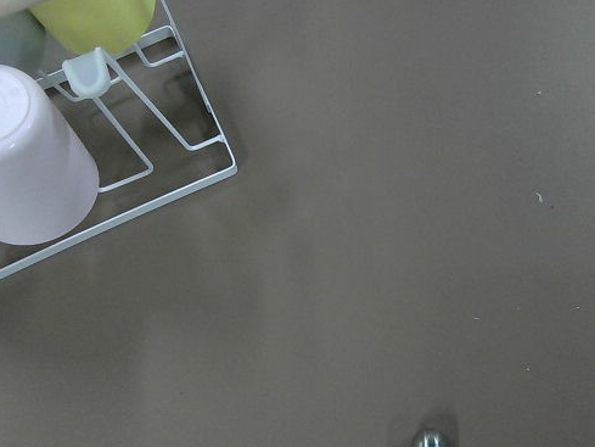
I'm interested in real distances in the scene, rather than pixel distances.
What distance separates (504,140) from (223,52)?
23.5 centimetres

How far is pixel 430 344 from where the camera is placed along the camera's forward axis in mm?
400

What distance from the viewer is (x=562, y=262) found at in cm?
41.2

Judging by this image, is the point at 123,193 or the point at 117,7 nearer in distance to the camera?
the point at 117,7

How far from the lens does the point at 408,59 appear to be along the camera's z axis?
45.6cm

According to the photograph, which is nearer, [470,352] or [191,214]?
[470,352]

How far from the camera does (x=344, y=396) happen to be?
39.2 cm

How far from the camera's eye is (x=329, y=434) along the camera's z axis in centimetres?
38.6

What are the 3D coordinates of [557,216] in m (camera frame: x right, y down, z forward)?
(0.197, -0.006, 0.421)

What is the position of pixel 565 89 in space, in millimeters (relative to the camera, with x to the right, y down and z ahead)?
(215, -108, 446)

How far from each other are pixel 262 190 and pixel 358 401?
168mm

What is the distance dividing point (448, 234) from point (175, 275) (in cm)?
20.3

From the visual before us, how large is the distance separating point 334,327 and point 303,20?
0.250 meters

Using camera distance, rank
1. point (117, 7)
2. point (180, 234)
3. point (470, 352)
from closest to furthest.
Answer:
point (117, 7), point (470, 352), point (180, 234)

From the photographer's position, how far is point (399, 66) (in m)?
0.454

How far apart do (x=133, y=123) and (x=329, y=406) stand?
26.0 cm

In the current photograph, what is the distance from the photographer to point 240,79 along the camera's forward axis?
45.4 centimetres

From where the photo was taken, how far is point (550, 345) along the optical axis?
0.398m

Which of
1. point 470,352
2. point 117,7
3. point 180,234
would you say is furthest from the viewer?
point 180,234

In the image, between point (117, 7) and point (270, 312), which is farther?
point (270, 312)

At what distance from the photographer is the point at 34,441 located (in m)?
0.390

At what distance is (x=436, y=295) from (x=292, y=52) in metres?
0.223

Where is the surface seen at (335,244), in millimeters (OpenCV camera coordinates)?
(28, 15, 419)
